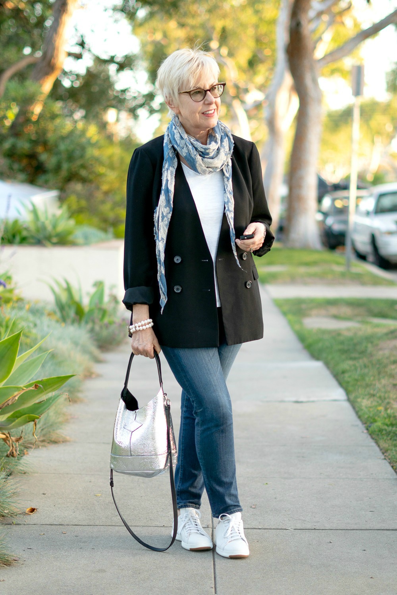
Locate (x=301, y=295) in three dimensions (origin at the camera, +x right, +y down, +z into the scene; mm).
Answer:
(1593, -28, 10586)

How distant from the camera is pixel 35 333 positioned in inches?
214

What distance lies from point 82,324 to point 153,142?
4.37 meters

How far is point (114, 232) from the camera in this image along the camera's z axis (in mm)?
13883

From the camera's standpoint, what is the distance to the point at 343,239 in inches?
773

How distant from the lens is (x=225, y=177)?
9.13ft

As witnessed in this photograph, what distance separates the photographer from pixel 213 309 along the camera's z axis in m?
2.77

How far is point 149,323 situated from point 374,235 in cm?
1330

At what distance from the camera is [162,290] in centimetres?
274

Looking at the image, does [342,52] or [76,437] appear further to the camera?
[342,52]

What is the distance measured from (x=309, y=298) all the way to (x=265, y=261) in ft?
18.5

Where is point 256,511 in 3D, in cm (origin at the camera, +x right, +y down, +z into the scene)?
(28, 104, 333)

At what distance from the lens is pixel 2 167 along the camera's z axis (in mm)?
13297

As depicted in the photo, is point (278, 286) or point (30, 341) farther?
point (278, 286)

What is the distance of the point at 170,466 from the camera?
9.11 feet

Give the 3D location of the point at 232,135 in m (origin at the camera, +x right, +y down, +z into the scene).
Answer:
(0.15, -0.69, 2.91)

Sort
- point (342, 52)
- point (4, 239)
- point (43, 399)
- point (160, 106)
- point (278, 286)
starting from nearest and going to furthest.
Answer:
1. point (43, 399)
2. point (4, 239)
3. point (278, 286)
4. point (342, 52)
5. point (160, 106)

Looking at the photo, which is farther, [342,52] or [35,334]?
[342,52]

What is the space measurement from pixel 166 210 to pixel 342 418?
8.61 ft

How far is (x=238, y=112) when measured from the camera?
1164 inches

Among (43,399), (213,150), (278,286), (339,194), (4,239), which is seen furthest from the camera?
(339,194)

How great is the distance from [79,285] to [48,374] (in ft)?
7.57

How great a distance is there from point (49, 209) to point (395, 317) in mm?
6053
